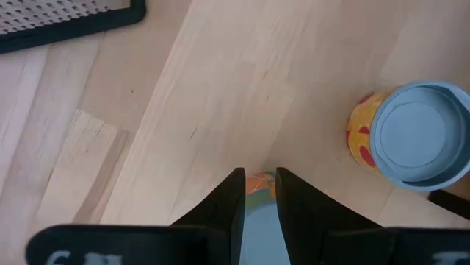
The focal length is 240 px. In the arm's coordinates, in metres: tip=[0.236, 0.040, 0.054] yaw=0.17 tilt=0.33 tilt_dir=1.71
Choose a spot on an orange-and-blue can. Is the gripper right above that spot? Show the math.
Orange-and-blue can: pixel (258, 181)
Where the gripper would land: (250, 160)
Offset right in the image ~ 0.004 m
Offset up in the image ~ -0.011 m
Image right, in the arm's axes = (cos(yaw), sin(yaw)) = (cos(0.17), sin(0.17)) = (0.986, 0.169)
Image up, in the arm's axes = (-sin(yaw), cos(yaw)) = (-0.169, 0.986)
Move = offset right * image right + offset up * image up = 0.004 * (0.986, 0.169) + (-0.011) * (-0.169, 0.986) = (0.006, -0.010) m
Goal = tip + move = (0.236, 0.040) + (0.006, -0.010) = (0.242, 0.030) m
Length of the move = sqrt(0.006**2 + (-0.010)**2) = 0.012 m
Lined up (within 0.02 m)? 0.012 < 0.02, so yes
